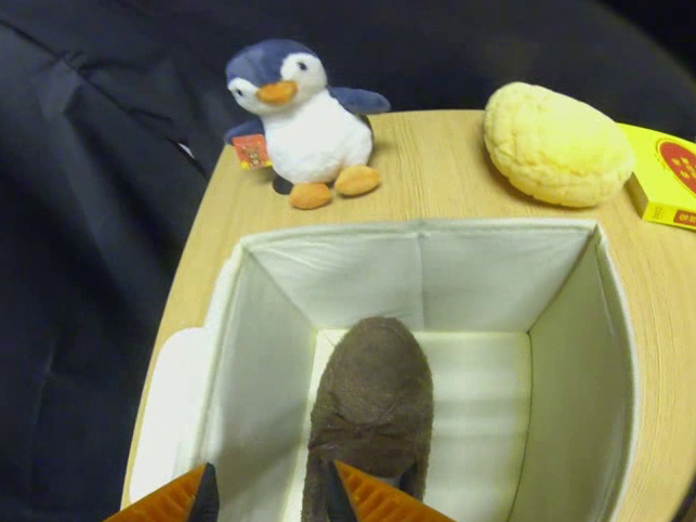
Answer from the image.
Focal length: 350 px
nearer of the toy penguin at (301, 127) and the brown fuzzy shoe at (371, 396): The brown fuzzy shoe.
the point at (146, 304) camera depth: 75.3 centimeters.
estimated depth of the point at (510, 130): 32.2 centimeters.
